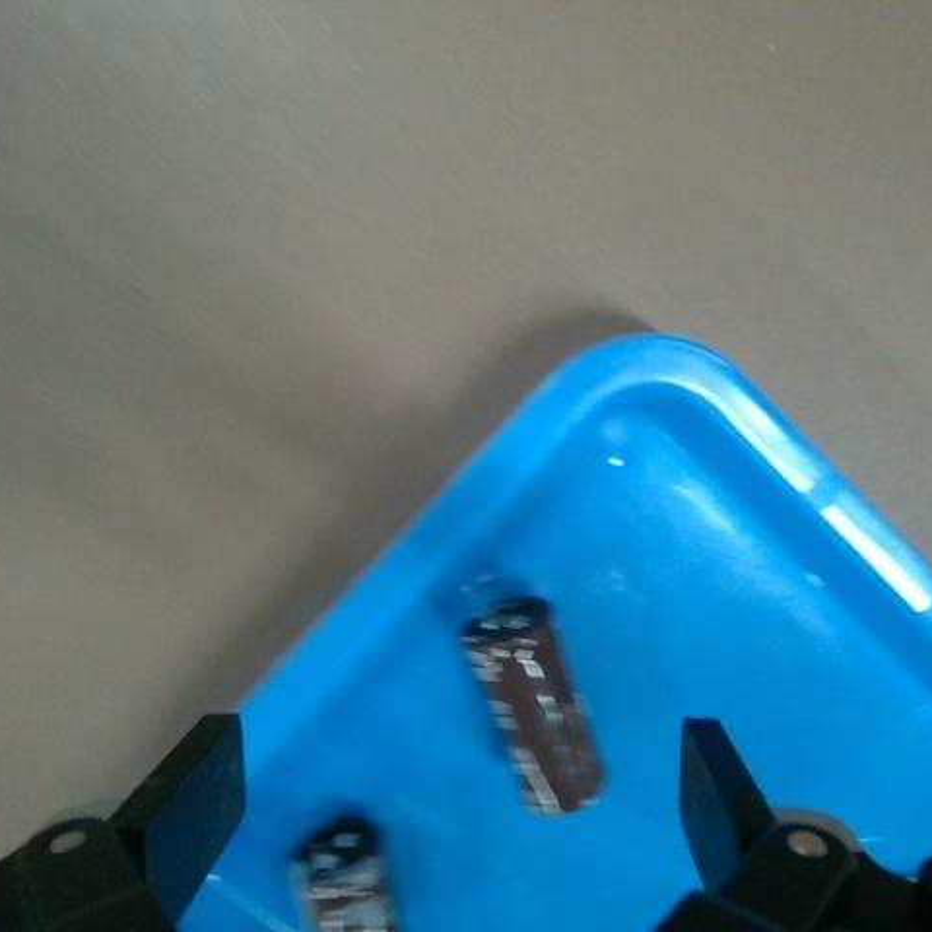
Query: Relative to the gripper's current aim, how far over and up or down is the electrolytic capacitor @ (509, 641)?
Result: Move 0.010 m right and 0.009 m up.
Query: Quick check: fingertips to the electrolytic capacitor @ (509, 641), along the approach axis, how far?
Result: Still 0.053 m.
